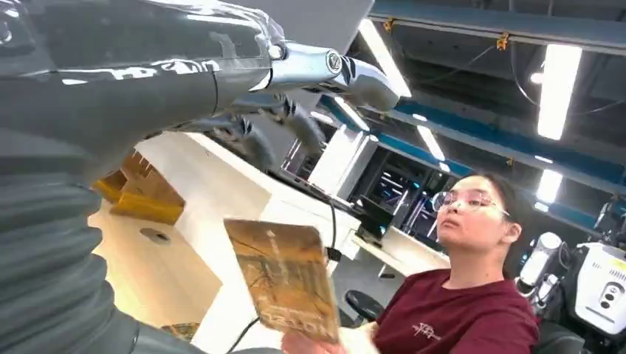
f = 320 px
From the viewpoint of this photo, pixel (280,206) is 34.2 cm away.
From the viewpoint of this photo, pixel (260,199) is 59.6 cm away.
